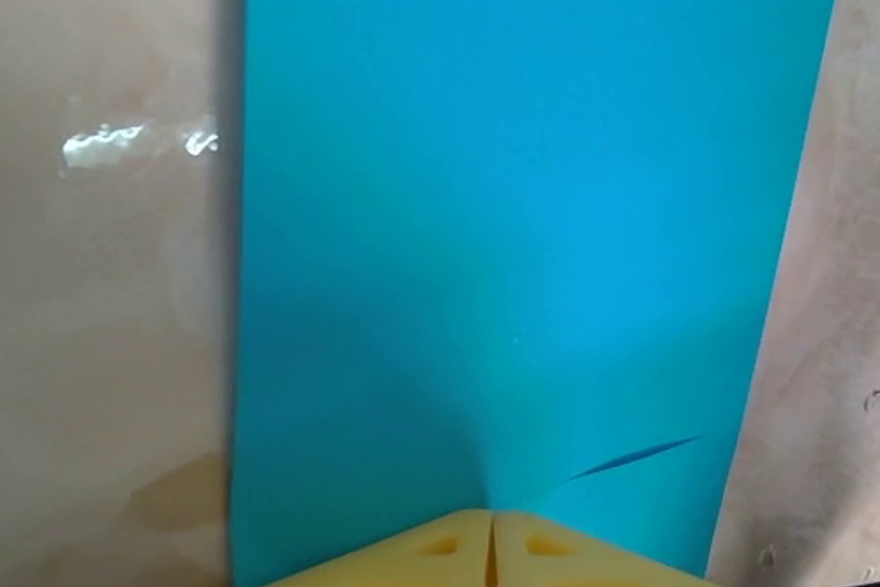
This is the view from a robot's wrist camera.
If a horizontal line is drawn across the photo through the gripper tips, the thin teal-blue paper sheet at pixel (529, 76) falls above it.
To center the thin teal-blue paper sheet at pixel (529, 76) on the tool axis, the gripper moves 0.4 centimetres to the right and 5.8 centimetres up.
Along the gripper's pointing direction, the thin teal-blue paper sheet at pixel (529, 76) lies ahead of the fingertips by 1.7 centimetres.
